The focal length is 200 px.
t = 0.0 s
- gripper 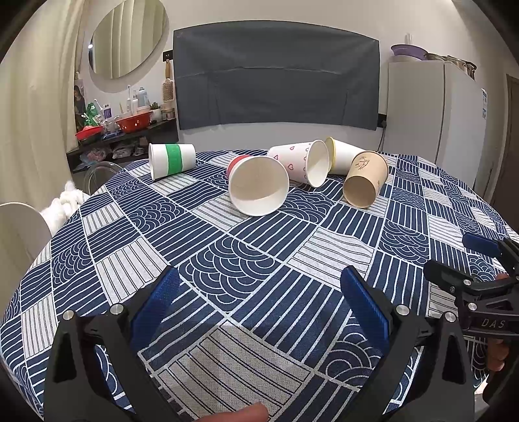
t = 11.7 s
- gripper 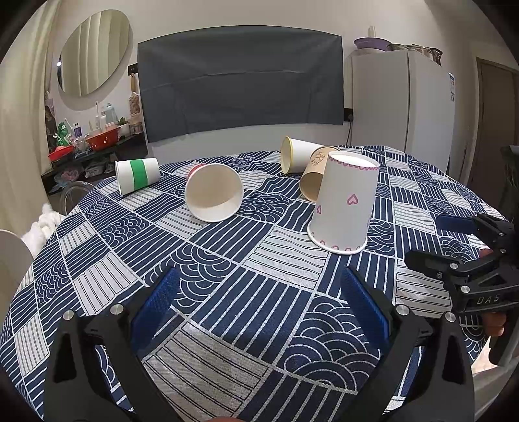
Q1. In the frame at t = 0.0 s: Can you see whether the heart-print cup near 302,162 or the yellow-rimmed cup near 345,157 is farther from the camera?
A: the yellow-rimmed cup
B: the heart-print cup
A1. A

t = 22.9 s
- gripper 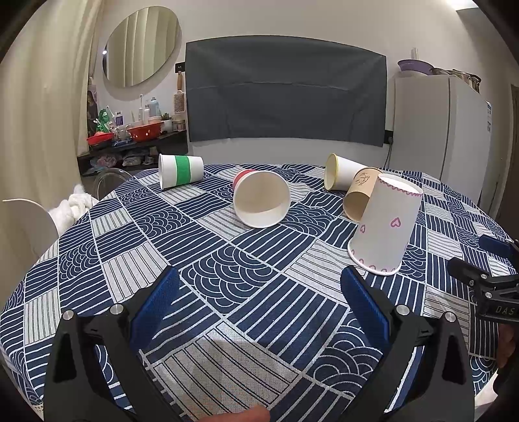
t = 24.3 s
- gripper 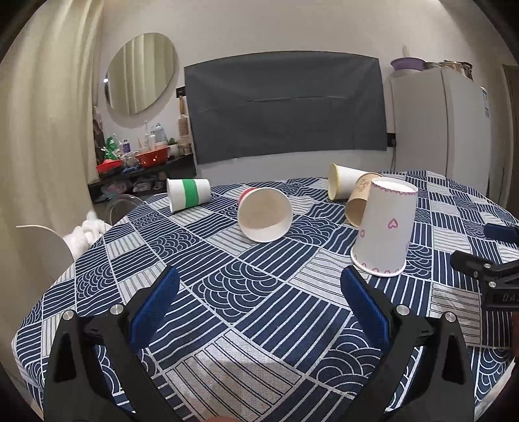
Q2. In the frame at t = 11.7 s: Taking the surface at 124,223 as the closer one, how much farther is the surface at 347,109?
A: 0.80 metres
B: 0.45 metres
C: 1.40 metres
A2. A

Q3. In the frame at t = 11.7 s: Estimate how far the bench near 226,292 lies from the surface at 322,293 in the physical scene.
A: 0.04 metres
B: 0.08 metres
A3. B

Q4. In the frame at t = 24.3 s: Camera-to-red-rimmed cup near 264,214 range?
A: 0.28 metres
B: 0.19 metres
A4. A

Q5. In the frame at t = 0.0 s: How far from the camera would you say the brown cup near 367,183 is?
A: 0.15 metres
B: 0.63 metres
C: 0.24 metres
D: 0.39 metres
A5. C

